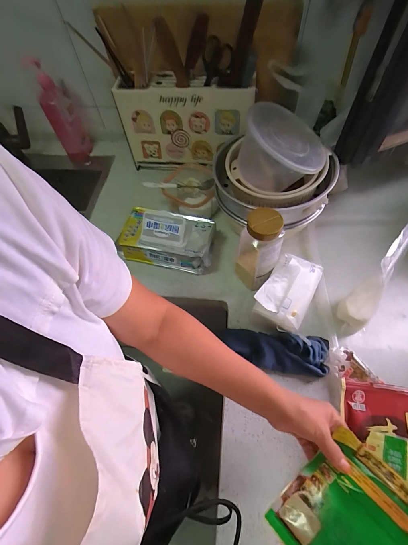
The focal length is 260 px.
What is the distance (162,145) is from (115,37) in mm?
236

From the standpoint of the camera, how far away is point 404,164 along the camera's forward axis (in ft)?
2.541

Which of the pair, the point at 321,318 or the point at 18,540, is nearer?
the point at 18,540

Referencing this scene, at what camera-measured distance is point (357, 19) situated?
568 millimetres

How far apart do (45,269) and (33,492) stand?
0.505 feet

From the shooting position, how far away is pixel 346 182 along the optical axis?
72.6cm

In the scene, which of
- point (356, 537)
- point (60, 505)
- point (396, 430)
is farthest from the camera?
point (396, 430)

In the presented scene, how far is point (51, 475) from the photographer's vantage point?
0.604 feet

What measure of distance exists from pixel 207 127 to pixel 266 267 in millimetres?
409

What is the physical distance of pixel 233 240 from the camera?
690 millimetres

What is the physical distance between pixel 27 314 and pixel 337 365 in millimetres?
513

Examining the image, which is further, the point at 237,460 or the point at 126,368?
the point at 237,460

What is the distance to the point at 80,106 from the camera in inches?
33.97

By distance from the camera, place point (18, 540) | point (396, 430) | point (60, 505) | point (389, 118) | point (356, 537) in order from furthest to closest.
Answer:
point (389, 118) > point (396, 430) > point (356, 537) > point (60, 505) > point (18, 540)

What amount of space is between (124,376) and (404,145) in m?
0.742

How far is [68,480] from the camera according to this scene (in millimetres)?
190

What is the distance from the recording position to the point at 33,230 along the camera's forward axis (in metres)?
0.190

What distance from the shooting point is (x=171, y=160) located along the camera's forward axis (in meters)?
0.804

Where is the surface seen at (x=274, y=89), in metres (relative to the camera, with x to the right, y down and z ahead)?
(0.169, -0.433, 0.647)

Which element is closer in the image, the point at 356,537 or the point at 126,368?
the point at 126,368

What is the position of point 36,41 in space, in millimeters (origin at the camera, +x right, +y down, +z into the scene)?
(-467, -642, 768)

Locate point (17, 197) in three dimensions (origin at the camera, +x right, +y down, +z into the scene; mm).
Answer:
(-128, -51, 184)

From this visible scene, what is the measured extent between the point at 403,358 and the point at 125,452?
0.548m
